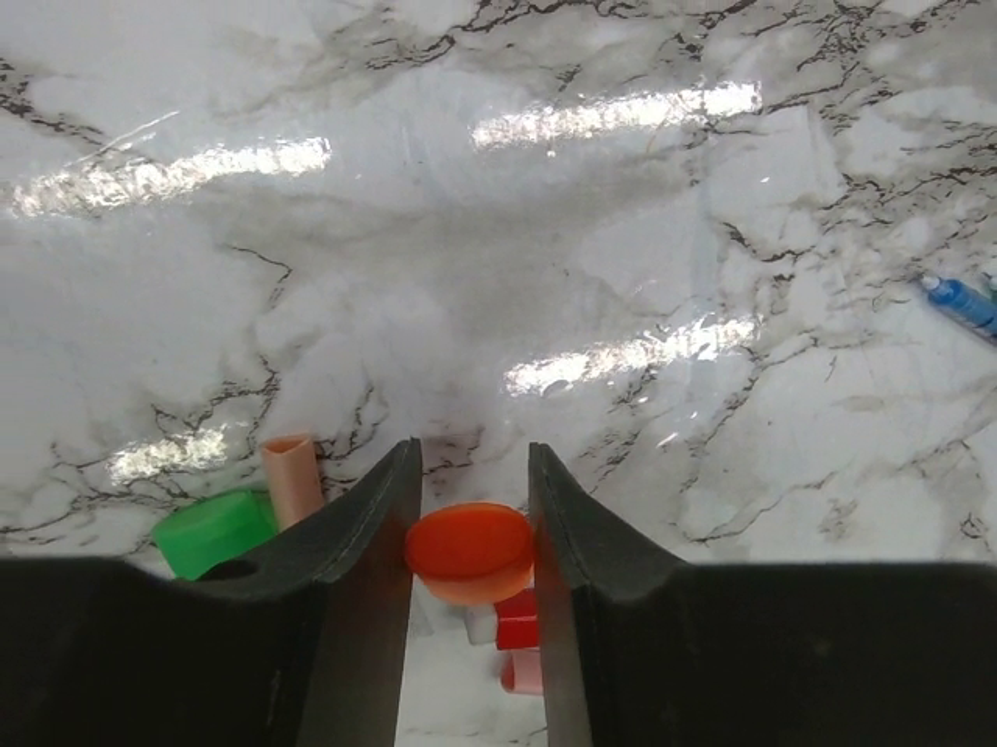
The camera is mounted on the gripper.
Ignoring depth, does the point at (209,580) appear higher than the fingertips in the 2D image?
No.
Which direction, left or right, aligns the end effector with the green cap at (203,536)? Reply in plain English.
The green cap at (203,536)? left.
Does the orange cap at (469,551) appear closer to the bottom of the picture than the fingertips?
Yes.
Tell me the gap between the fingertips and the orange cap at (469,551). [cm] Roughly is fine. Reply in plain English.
I estimate 3 centimeters.
